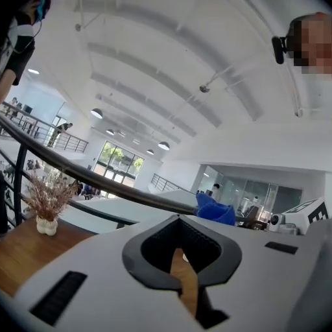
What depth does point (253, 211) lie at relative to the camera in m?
1.269

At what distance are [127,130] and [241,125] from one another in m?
6.332

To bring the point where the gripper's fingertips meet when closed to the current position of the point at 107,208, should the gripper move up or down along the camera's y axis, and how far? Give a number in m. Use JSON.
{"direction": "down", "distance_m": 0.822}

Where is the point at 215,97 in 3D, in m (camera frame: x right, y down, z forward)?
(1.295, -1.898, 2.173)

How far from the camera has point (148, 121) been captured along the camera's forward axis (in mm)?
4845

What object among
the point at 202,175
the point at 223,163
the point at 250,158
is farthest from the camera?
the point at 202,175

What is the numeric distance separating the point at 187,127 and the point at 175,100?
1.436m

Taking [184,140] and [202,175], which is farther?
[184,140]

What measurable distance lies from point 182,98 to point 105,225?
3.856m

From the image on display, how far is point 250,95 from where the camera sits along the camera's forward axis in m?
1.468

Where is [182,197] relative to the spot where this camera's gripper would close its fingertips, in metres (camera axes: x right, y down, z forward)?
(0.410, 0.768, 2.292)

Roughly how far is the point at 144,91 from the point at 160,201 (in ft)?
13.222

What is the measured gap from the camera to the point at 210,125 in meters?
3.363

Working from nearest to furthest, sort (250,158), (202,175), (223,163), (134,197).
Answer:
(134,197) → (250,158) → (223,163) → (202,175)

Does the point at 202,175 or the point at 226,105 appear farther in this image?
the point at 202,175

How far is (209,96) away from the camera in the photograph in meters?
2.242

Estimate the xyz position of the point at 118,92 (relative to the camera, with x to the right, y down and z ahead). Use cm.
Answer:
(-197.0, -297.6, 331.5)

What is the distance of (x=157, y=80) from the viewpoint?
7.634ft

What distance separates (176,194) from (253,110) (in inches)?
115.05

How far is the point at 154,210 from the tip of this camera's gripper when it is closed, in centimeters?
230.2

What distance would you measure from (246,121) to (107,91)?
5.580m

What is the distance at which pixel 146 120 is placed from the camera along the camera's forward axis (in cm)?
480.6

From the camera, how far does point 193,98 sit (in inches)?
101.65

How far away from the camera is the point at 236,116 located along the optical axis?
91.14 inches

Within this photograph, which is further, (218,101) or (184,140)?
(184,140)

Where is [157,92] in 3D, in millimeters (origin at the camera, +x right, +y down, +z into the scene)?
(-331, -2556, 2971)

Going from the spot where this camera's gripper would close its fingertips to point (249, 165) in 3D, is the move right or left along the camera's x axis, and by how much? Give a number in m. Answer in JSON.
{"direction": "right", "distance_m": 1.960}
